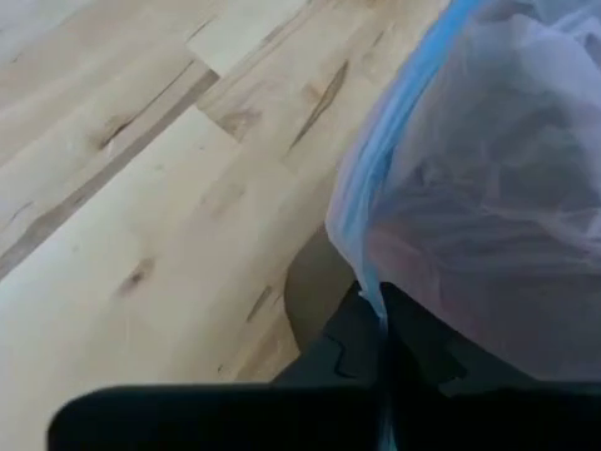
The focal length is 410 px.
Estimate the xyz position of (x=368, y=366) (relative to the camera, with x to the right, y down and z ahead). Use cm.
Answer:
(1.1, 2.2, 6.1)

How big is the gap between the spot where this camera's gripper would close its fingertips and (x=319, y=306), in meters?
0.180

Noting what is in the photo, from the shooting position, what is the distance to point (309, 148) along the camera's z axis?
31.2 cm

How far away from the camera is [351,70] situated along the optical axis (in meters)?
0.342

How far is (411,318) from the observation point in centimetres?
7.8

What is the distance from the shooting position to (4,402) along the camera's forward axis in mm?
220

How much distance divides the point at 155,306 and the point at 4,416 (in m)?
0.086

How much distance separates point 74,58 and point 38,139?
0.059 meters

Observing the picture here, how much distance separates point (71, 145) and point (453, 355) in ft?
0.864

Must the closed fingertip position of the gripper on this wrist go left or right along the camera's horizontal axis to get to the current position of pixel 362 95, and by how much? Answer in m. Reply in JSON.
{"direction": "right", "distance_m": 0.032}

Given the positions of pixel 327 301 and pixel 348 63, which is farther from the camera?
pixel 348 63

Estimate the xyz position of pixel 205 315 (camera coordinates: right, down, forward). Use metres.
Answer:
(-0.058, 0.056, 0.260)

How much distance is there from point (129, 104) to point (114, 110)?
10mm

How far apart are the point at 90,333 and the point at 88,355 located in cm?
1.1

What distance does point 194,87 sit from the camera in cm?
29.3

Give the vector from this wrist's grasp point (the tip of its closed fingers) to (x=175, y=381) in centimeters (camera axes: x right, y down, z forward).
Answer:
(-9.4, 7.2, 13.9)

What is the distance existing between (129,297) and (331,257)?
5.23 inches

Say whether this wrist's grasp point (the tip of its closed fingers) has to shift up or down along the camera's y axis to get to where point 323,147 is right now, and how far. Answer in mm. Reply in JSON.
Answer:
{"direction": "up", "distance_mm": 81}

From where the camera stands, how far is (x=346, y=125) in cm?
32.8

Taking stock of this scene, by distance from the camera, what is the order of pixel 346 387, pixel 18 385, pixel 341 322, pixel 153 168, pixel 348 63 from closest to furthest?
pixel 346 387
pixel 341 322
pixel 18 385
pixel 153 168
pixel 348 63

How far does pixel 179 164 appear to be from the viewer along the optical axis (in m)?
0.277

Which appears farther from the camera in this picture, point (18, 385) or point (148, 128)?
point (148, 128)

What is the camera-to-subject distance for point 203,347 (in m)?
0.255

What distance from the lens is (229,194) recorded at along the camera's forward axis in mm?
283

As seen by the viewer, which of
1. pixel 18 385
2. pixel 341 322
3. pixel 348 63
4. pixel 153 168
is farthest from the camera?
pixel 348 63

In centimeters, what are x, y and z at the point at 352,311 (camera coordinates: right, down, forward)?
(1.1, 1.8, 8.2)
